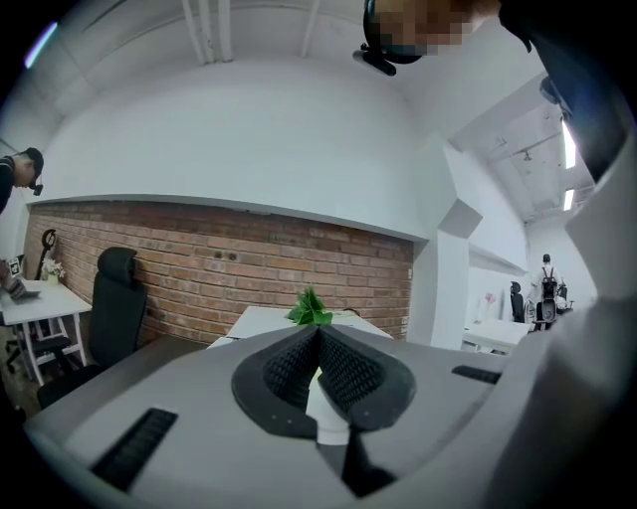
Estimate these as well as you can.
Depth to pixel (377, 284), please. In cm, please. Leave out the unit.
81.6
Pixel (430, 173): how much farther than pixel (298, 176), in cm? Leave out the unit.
15.5
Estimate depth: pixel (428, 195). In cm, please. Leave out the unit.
79.8
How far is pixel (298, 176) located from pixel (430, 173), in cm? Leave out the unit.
85.1
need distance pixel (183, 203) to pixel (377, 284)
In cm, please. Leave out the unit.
109.7
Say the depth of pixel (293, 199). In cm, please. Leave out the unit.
60.4
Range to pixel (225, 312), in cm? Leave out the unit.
60.3
